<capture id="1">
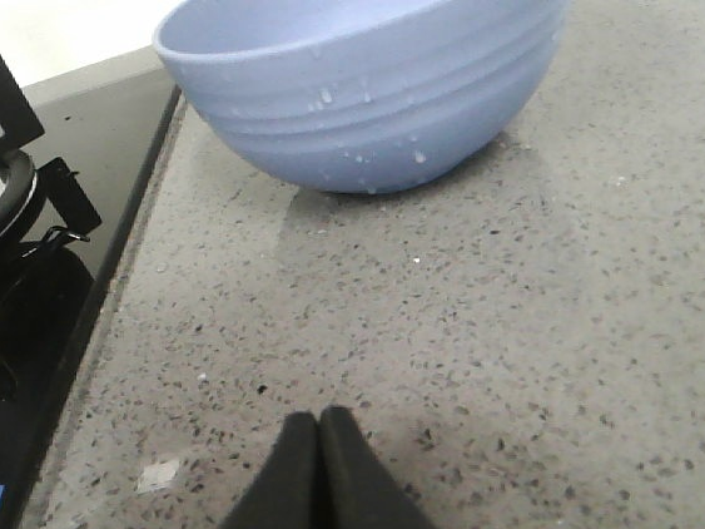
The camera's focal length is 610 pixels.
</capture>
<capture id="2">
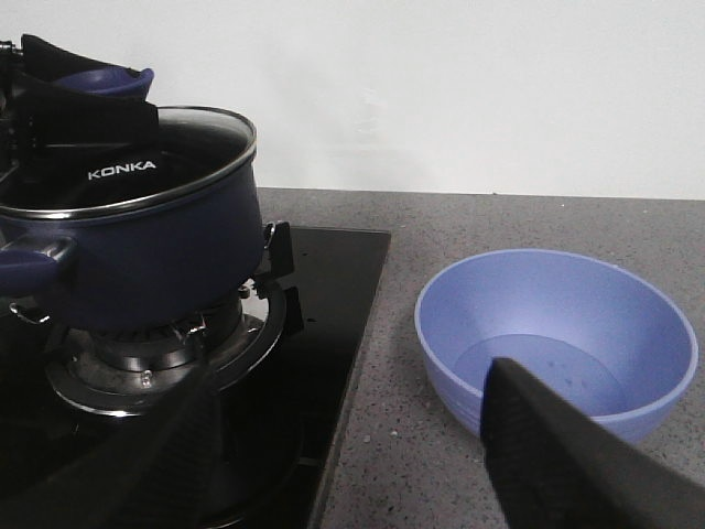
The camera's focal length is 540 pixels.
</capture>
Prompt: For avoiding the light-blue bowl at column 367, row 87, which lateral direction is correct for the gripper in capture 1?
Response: Left.

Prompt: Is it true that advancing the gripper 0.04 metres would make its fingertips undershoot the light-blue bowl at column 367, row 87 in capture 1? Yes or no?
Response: Yes.

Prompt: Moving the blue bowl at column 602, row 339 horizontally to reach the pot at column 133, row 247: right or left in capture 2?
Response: Left.

